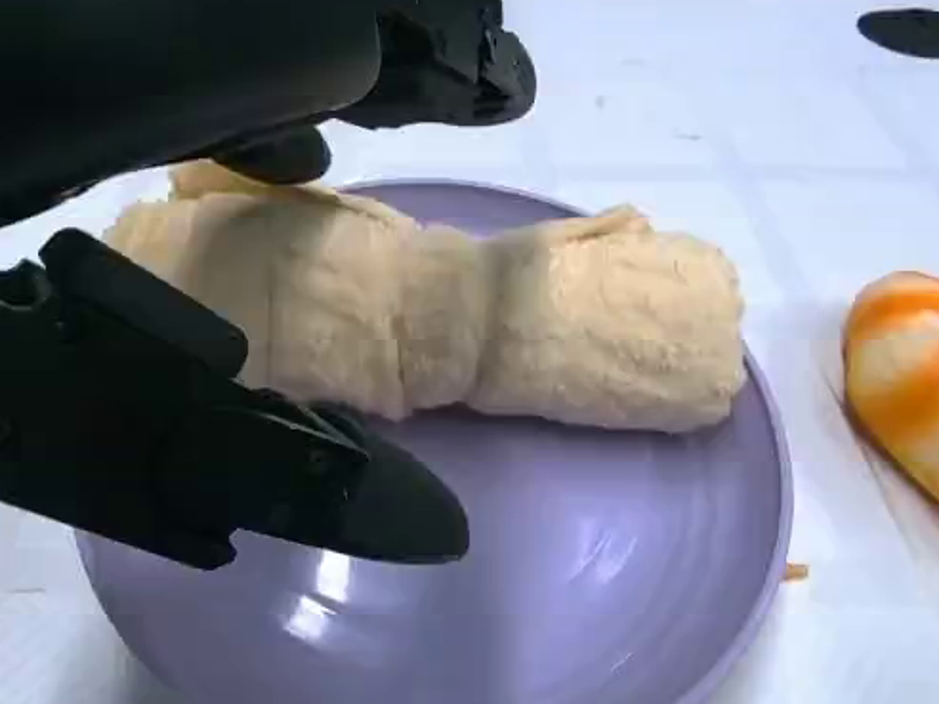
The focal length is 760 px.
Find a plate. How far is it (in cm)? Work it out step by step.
Pixel: (592, 586)
Edge pixels: (129, 645), (789, 529)
Size in the image = √((789 − 129)² + (645 − 529)²) = 670 px
True size ≈ 16.1 cm
Depth = focal length × true size ÷ size in the image = 760 × 16.1 ÷ 670 = 18.3 cm
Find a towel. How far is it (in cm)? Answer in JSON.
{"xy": [535, 325], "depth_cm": 19.8}
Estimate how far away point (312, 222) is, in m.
0.201
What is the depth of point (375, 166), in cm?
33.9
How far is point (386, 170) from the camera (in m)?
0.336
